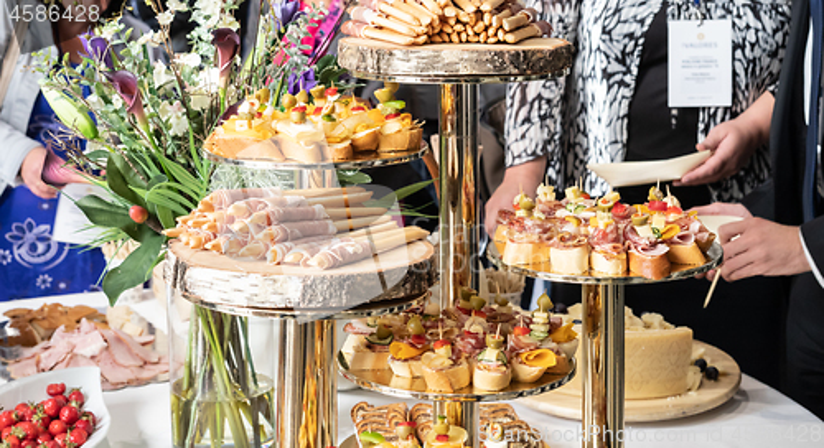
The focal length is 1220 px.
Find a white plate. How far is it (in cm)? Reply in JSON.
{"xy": [648, 170], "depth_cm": 186.4}
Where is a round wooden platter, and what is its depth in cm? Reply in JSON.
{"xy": [300, 280], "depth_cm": 136.9}
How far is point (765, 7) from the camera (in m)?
2.439
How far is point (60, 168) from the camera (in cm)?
168.4
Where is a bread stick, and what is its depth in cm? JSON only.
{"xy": [381, 20], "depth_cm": 163.3}
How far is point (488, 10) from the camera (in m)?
1.599
